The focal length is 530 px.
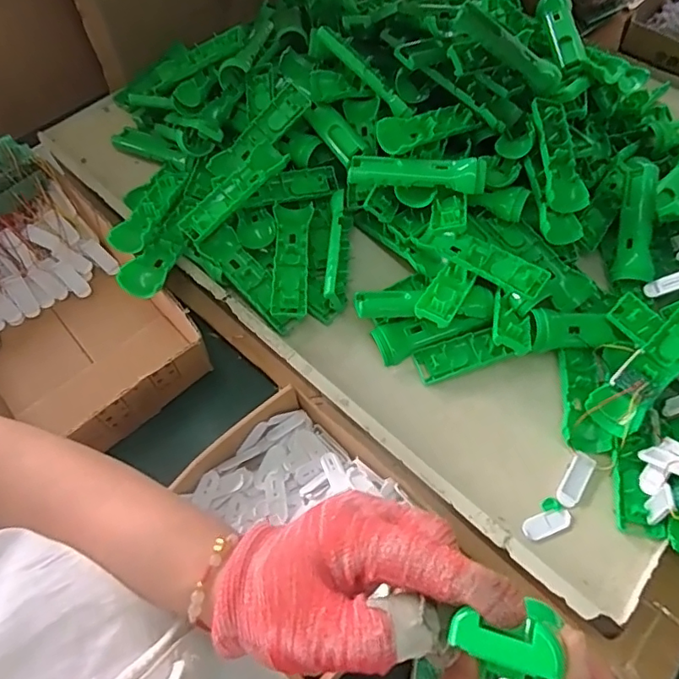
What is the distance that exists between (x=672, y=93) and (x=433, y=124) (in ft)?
1.398

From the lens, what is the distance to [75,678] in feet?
0.728

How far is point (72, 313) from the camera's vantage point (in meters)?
0.639

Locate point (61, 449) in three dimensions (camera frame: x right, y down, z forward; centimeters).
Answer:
(-15.2, 5.8, 30.4)

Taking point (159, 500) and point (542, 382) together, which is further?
point (542, 382)

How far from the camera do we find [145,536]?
0.910ft

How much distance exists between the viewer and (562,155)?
0.595 m

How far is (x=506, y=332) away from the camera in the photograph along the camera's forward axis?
0.558m

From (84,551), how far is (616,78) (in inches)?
30.04

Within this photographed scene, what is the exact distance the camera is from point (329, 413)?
0.592 metres

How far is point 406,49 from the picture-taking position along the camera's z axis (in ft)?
2.020

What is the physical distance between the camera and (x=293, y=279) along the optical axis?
614 millimetres

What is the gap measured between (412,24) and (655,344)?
1.601 feet

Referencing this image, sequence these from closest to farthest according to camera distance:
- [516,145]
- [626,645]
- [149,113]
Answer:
[626,645]
[516,145]
[149,113]

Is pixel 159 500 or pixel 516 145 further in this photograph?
pixel 516 145

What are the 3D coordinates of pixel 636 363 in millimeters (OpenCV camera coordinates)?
(311, 22, 556)

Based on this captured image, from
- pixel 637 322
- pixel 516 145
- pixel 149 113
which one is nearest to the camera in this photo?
pixel 637 322

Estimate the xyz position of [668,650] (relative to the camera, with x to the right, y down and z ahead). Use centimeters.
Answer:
(29.0, 27.0, 49.7)

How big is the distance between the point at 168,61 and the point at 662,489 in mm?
776

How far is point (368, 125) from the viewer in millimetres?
654

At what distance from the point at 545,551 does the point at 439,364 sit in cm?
20.4

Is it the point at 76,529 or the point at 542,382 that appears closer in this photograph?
the point at 76,529

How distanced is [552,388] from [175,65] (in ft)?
2.074
